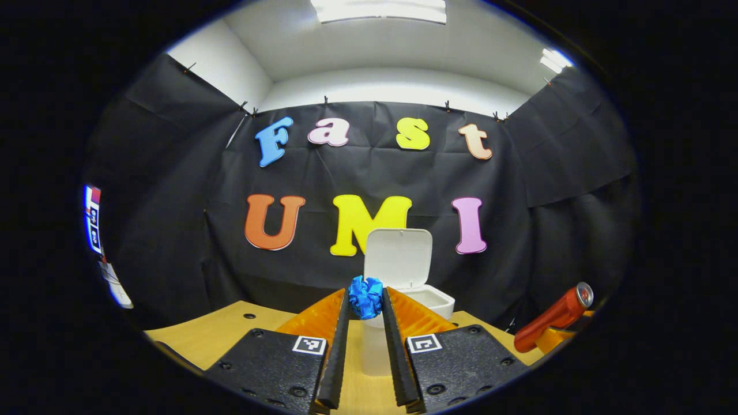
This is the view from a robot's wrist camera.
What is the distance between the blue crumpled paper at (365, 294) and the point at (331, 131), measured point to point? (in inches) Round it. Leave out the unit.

37

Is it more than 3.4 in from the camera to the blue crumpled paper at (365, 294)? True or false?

True

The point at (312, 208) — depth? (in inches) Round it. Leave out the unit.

30

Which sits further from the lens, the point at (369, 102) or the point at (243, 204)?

point at (369, 102)

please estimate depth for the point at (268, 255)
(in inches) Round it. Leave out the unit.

27

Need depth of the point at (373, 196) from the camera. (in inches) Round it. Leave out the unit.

32

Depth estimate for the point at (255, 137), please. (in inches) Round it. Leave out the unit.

32

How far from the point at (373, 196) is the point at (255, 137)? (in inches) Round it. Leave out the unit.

30

